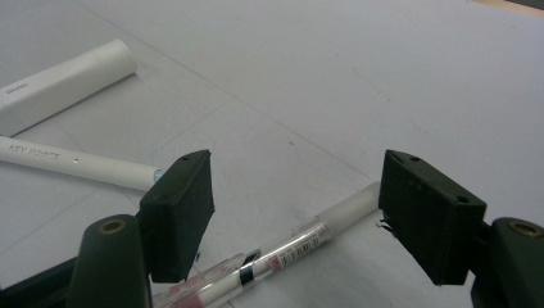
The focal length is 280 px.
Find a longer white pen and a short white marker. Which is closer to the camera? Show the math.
Longer white pen: pixel (77, 164), depth ≈ 13.8 cm
Short white marker: pixel (63, 80), depth ≈ 16.9 cm
Depths: 13.8 < 16.9
Answer: longer white pen
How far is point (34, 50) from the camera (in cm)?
22.5
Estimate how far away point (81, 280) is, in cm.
4.9
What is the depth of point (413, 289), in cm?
11.6
